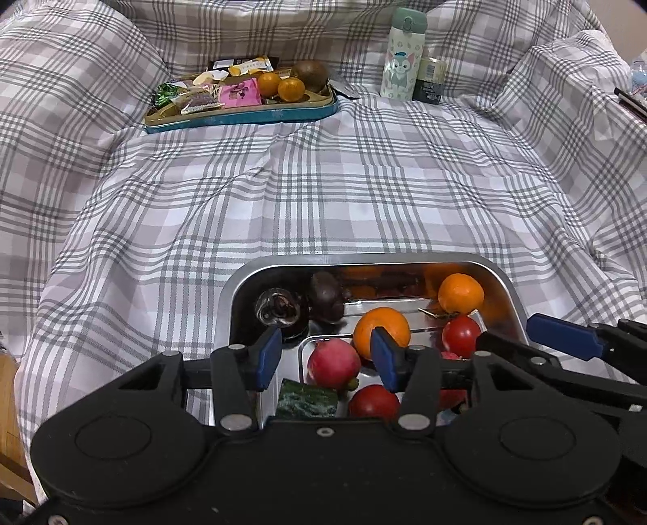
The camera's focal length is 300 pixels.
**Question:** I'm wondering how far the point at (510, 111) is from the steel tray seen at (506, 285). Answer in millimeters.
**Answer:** 415 millimeters

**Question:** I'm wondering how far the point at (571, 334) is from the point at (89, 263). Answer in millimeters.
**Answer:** 354 millimeters

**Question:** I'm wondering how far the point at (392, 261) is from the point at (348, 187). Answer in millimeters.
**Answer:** 112 millimeters

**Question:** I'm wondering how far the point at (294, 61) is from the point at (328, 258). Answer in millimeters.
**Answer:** 479 millimeters

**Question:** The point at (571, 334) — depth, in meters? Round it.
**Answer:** 0.13 meters

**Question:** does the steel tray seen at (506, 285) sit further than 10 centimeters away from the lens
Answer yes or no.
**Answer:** yes

